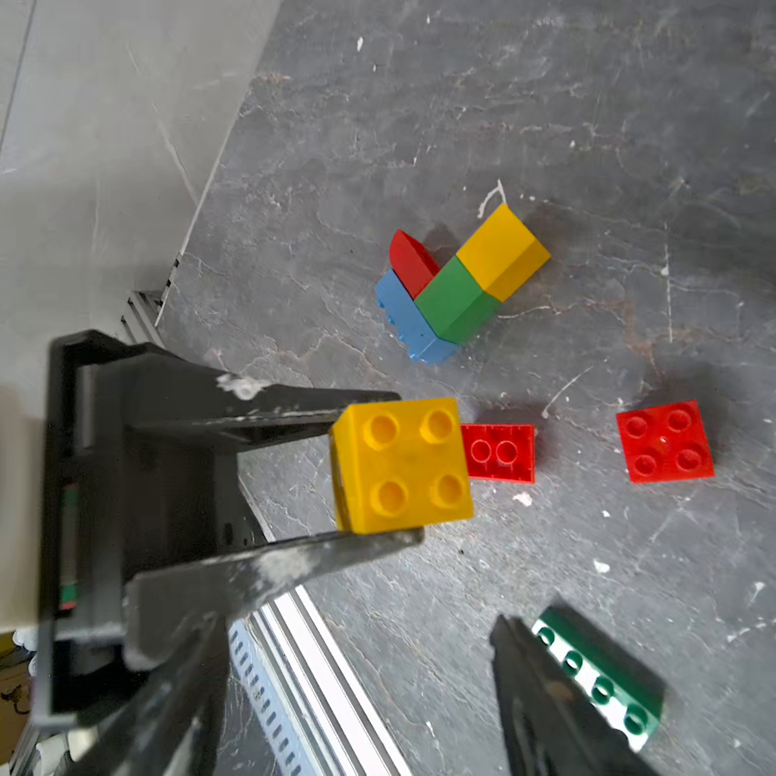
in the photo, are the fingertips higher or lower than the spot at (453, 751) higher
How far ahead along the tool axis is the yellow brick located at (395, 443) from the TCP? 3.6 cm
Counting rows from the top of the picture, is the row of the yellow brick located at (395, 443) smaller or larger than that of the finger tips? smaller
